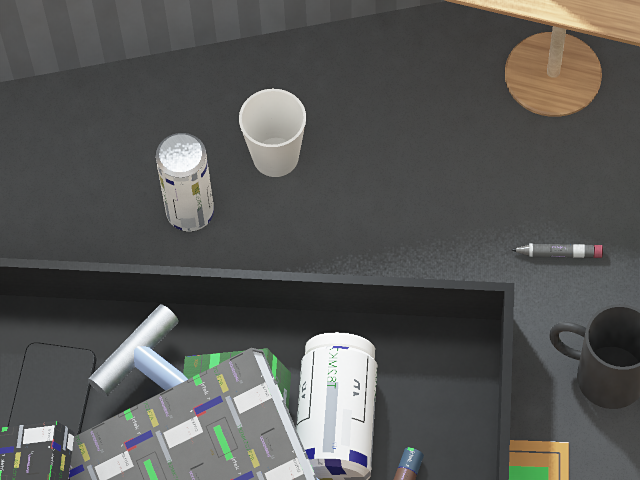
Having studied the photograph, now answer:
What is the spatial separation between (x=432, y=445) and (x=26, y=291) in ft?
1.530

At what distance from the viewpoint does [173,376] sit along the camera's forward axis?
226.6 centimetres

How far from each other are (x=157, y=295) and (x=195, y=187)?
12.6cm

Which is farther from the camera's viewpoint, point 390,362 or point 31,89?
point 31,89

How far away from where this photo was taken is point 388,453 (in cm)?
229.3

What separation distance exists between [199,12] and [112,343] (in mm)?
390

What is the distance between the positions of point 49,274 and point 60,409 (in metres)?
0.143

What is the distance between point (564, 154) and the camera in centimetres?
245.2

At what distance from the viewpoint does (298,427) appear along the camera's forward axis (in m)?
2.251

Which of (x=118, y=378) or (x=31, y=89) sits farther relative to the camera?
(x=31, y=89)

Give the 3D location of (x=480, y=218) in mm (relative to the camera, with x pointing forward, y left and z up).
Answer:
(2419, -176, 24)

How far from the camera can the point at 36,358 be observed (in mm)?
2342

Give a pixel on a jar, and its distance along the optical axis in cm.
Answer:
(338, 405), 223.4 cm

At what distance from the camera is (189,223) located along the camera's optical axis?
94.37 inches

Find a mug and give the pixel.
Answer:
(606, 355)

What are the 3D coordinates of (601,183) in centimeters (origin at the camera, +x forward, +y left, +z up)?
(243.5, -31.0, 6.2)

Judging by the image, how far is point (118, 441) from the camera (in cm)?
219.8

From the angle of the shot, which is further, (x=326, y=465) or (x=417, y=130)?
(x=417, y=130)

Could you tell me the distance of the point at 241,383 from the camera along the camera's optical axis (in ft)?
7.100
